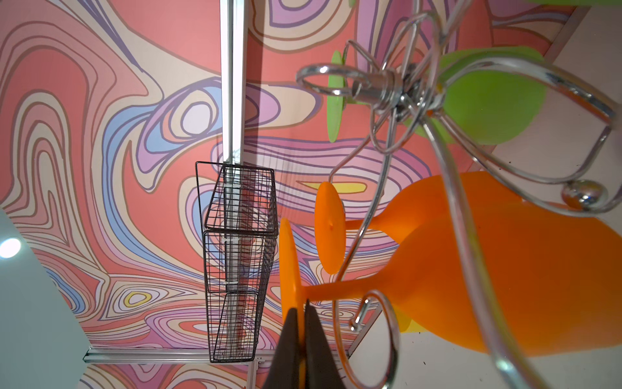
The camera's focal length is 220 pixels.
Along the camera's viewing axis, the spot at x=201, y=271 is 60.6 centimeters out.
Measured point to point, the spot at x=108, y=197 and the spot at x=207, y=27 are 39.1 centimeters apart.
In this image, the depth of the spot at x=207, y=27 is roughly 30.6 centimeters.
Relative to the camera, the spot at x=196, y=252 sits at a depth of 56.3 centimeters.
